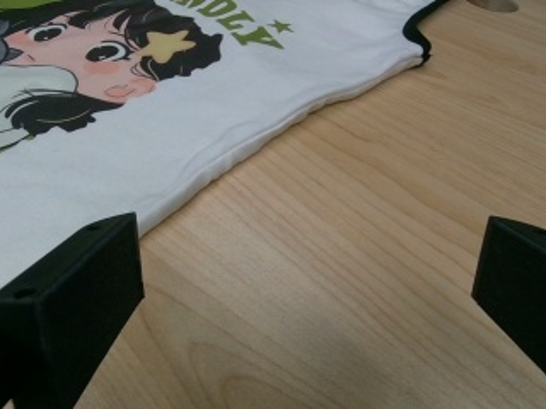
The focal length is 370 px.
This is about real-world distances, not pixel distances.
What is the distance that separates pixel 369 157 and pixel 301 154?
34 millimetres

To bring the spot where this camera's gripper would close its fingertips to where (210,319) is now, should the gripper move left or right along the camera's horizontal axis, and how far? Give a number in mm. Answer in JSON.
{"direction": "left", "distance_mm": 29}

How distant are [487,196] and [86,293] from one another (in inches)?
6.70

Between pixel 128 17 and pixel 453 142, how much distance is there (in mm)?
220

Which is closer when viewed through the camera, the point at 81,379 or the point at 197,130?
the point at 81,379

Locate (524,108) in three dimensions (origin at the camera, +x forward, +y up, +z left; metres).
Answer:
(0.224, 0.059, -0.153)

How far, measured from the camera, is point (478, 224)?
0.160 metres

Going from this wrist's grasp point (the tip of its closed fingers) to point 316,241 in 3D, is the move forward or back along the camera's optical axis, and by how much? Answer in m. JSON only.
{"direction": "forward", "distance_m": 0.034}

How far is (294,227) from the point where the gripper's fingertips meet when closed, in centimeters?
3.7

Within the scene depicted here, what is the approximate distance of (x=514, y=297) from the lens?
8.3 cm

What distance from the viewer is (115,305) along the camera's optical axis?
0.251 ft

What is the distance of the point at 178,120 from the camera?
0.599 feet

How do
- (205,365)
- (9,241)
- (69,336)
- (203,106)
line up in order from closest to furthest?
(69,336) < (205,365) < (9,241) < (203,106)

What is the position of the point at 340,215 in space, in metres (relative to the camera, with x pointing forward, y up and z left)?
(0.156, -0.005, -0.028)

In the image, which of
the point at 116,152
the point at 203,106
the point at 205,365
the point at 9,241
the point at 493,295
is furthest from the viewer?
the point at 203,106

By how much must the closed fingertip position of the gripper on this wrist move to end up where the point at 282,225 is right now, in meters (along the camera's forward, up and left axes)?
(0.038, -0.002, 0.005)

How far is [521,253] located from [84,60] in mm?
229

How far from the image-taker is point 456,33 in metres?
0.285

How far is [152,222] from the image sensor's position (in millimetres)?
141

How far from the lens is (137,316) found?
121 millimetres

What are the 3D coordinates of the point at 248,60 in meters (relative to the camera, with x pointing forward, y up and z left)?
(0.216, 0.084, 0.014)

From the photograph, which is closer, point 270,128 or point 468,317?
point 468,317

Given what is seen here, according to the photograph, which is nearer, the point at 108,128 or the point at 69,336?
the point at 69,336

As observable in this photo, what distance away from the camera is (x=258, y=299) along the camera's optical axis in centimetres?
12.8

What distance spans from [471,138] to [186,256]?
0.162m

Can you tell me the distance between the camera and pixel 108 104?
187mm

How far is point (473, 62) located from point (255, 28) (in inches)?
6.04
